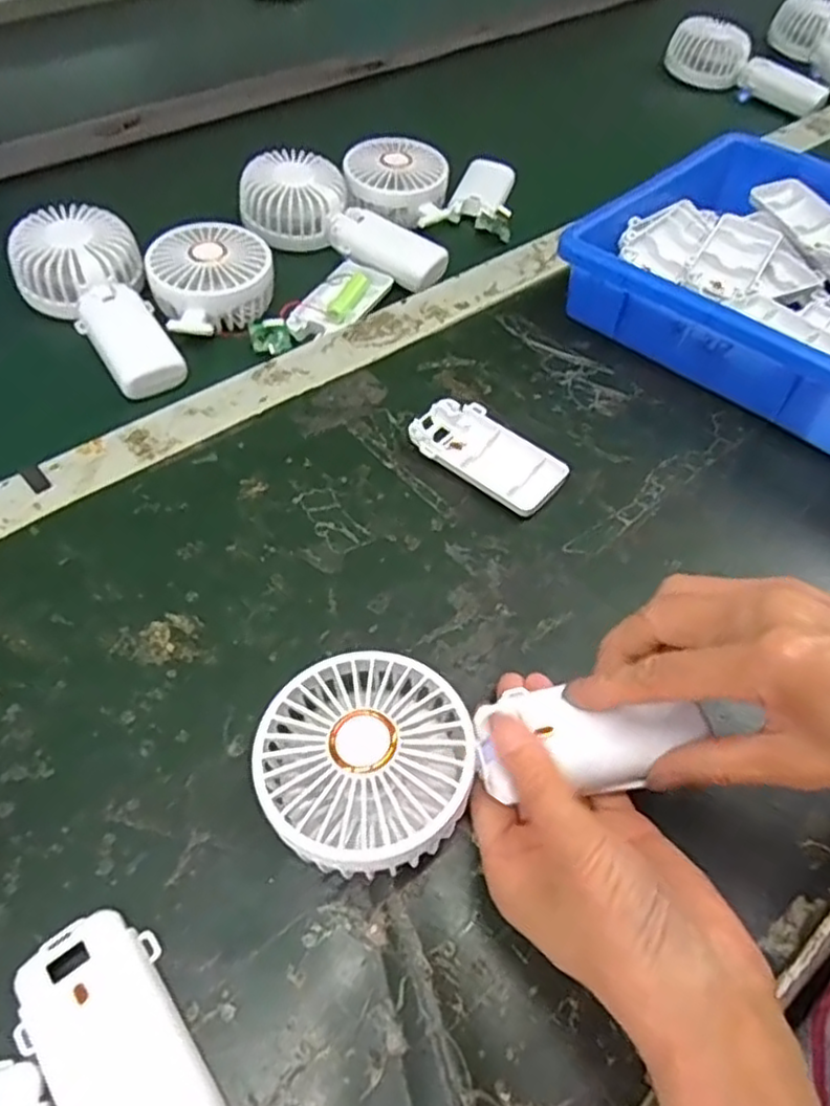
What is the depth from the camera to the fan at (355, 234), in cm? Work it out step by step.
Opposite edges: (248, 163), (416, 293)
Actual size parallel to the image plane: about 17.0 cm
Apparent size = sqrt((416 - 248)^2 + (293 - 163)^2) = 212 px
Focal length: about 720 px
Distance = focal length * actual size / apparent size = 720 * 17.0 / 212 = 57.7 cm
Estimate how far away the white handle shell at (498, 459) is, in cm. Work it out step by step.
Opposite edges: (425, 413), (551, 498)
Actual size parallel to the image plane: about 9.1 cm
Apparent size = sqrt((551 - 425)^2 + (498 - 413)^2) = 152 px
Distance = focal length * actual size / apparent size = 720 * 9.1 / 152 = 43.1 cm
